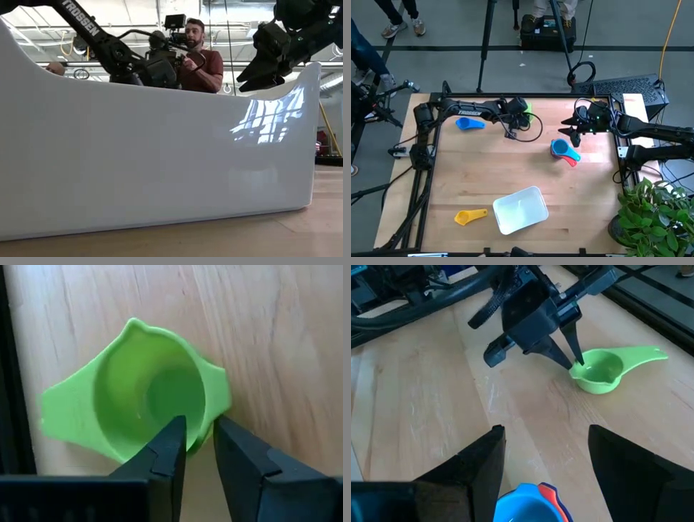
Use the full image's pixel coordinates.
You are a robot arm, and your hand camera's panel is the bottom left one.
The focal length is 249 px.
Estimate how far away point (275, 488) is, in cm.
5.3
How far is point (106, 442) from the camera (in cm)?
11.0
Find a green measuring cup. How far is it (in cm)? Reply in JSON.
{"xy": [138, 392], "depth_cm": 12.5}
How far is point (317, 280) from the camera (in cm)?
11.0
